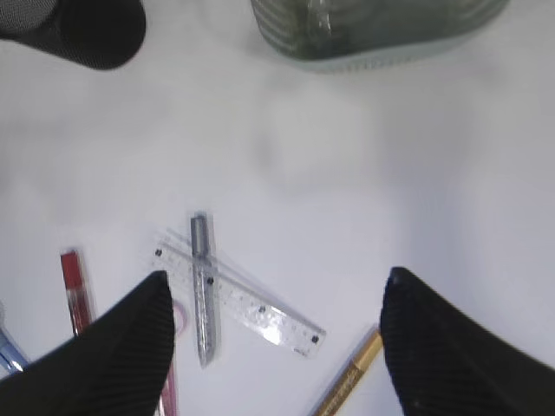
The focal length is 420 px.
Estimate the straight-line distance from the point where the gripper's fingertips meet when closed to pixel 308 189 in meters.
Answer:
0.231

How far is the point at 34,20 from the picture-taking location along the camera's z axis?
285 mm

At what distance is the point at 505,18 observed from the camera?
0.312 metres

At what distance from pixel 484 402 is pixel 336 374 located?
12.26 inches

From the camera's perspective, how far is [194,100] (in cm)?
36.6

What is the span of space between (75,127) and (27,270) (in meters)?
0.146

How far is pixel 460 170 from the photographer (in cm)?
32.4

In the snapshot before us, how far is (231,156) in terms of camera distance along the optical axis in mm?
361

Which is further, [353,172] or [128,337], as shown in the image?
[353,172]

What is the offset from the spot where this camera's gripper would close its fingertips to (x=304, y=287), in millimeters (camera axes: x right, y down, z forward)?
(22, 54, 234)

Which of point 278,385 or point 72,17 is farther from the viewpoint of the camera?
point 278,385

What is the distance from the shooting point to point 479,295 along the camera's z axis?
0.327m

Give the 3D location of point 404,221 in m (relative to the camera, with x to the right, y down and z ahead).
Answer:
(0.098, 0.023, 0.334)

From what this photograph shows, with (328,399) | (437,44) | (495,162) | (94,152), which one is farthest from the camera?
(94,152)

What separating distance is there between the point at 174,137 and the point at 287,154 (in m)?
0.101

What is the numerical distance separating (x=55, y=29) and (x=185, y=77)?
0.107 metres

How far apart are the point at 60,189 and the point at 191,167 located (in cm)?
13.1

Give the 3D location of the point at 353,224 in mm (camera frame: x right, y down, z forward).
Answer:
(60, 26, 343)

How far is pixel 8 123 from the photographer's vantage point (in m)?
0.407

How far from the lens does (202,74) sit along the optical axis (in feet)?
1.192

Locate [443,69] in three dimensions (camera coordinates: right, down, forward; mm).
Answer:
(123, -92, 322)

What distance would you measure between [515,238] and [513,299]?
46 millimetres

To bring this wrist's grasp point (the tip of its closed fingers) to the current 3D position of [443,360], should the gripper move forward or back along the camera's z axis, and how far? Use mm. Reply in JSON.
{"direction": "back", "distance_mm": 39}

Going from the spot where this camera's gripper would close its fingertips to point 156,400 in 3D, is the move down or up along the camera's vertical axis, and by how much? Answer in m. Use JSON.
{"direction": "down", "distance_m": 0.026}

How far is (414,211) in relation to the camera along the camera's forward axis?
33.2 cm

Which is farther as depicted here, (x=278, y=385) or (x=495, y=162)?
(x=278, y=385)

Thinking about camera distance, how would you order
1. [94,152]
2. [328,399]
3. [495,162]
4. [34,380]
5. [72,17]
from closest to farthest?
[34,380] < [72,17] < [495,162] < [328,399] < [94,152]
